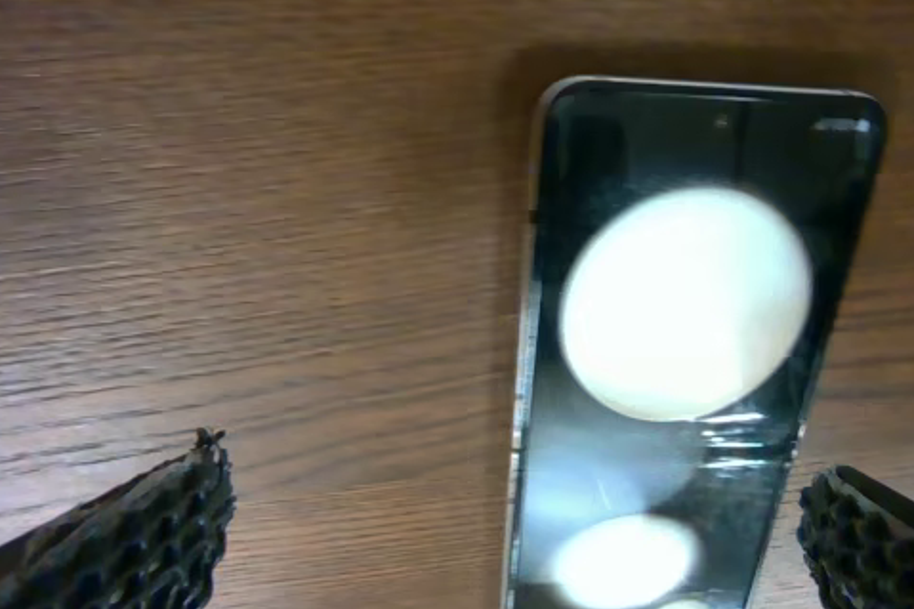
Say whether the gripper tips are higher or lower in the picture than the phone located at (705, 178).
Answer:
lower
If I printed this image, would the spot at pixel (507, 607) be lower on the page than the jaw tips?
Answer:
yes
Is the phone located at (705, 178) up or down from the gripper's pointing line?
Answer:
up
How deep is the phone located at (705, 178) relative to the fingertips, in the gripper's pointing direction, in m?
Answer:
0.054 m
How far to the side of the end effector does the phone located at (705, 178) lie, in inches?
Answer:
right 1.5 in
